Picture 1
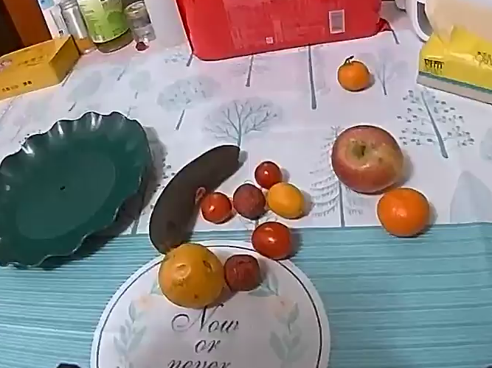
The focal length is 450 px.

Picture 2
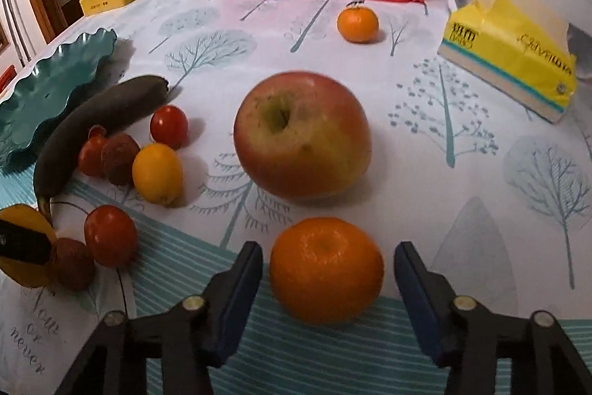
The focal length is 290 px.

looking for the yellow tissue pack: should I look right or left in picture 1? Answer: left
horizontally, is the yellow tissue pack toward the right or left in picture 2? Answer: right
